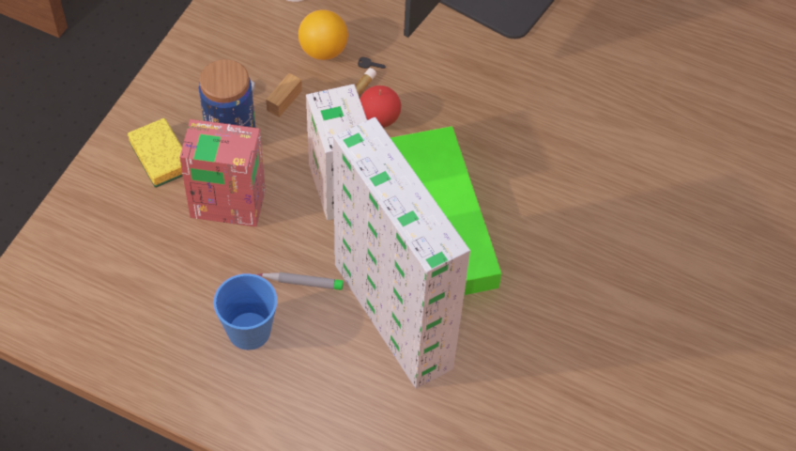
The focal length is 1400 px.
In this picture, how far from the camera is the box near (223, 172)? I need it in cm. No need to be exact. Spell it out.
One hundred eighty-three centimetres
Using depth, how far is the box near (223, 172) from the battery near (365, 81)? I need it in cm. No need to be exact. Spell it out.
Thirty-two centimetres
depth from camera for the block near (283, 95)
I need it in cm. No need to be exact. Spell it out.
Two hundred two centimetres
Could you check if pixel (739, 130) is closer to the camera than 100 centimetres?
No
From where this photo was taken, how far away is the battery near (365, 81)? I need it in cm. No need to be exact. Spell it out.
Two hundred six centimetres
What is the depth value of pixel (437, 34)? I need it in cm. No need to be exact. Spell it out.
Two hundred thirteen centimetres
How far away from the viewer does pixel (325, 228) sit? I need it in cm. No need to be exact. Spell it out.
One hundred ninety-three centimetres
